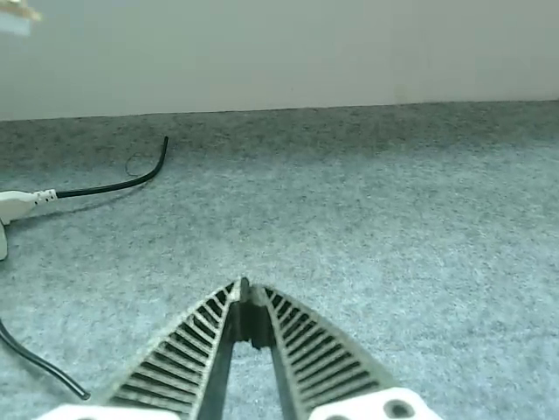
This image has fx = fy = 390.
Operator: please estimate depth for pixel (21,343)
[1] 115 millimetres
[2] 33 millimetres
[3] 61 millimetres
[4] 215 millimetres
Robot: 4
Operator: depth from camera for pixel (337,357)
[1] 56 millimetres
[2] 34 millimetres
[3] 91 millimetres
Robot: 3
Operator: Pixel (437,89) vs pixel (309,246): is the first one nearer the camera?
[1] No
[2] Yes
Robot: 1
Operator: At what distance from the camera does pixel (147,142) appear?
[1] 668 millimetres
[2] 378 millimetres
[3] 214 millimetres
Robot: 2
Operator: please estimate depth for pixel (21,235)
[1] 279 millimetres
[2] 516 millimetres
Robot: 1
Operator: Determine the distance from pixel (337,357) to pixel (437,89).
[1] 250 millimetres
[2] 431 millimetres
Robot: 2
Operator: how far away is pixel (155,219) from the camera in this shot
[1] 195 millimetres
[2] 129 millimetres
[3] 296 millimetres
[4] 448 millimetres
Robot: 3
